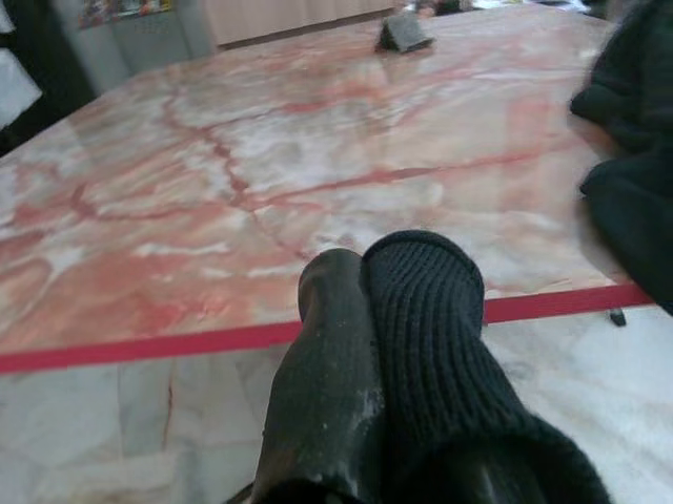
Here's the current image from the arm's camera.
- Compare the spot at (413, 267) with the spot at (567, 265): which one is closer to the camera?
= spot at (413, 267)
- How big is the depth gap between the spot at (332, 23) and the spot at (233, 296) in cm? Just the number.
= 102.5
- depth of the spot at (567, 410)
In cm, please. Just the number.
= 91.8
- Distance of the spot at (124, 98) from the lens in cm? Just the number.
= 75.4
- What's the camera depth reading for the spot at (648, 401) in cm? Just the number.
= 90.1
